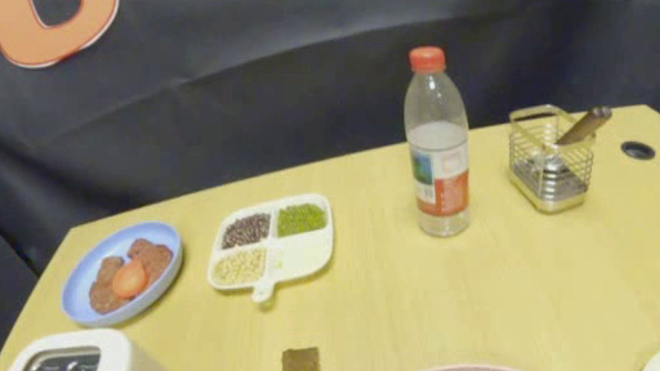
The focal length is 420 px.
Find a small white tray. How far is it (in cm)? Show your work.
Location: (295, 253)
Edge pixels: (208, 266), (333, 235)
Size in the image = √((333 - 208)² + (266 - 235)²) = 129 px
Real size ≈ 16.6 cm
Depth = focal length · real size / size in the image = 420 · 16.6 / 129 = 54.0 cm
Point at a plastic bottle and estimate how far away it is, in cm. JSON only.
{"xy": [433, 107], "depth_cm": 36.1}
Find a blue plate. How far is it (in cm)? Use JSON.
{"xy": [152, 229], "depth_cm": 60.9}
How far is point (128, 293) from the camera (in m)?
0.506
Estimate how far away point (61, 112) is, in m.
0.663
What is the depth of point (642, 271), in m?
0.348
